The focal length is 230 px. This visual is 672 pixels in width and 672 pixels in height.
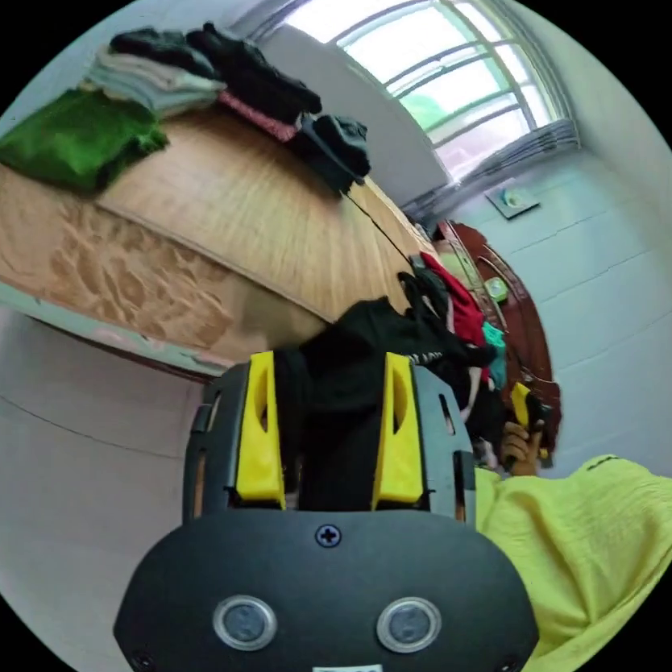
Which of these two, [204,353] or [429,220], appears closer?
[204,353]

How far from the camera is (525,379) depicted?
1.539 metres

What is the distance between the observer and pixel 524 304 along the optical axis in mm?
1843

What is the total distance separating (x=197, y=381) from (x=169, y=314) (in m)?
0.585

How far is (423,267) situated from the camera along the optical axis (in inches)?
58.20

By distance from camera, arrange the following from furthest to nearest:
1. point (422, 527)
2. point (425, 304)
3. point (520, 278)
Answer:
point (520, 278) > point (425, 304) > point (422, 527)

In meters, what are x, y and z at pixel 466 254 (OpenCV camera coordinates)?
(1.480, -0.955, 2.270)

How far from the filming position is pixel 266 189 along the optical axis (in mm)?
565

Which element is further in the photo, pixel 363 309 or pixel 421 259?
pixel 421 259

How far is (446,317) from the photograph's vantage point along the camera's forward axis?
1232 millimetres

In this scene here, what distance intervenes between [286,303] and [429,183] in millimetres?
3251

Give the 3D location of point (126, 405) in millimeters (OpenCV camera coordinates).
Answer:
(-767, 233, 587)

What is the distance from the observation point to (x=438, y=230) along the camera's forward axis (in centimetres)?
265.9

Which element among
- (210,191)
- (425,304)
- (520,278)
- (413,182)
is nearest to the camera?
(210,191)

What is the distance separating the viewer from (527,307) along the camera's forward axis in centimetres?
181.1

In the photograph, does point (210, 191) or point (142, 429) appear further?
point (142, 429)

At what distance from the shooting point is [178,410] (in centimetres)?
73.1

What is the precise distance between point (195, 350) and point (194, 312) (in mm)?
108

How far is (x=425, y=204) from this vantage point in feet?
9.284

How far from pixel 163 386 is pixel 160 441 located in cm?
21.6

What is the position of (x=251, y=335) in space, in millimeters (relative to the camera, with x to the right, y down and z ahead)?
(-175, -3, 453)

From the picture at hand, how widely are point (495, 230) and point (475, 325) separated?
6.641 ft

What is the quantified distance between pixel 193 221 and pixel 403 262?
1.211 m
